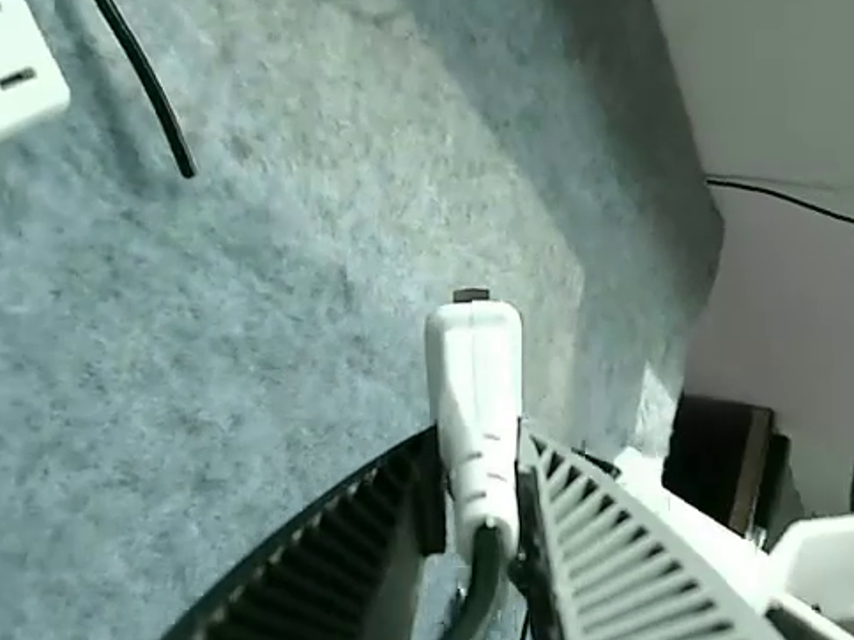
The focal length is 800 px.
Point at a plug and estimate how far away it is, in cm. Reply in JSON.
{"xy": [472, 388], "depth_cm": 11.7}
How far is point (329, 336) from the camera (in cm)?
27.7
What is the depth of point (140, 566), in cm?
21.7
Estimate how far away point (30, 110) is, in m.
0.15
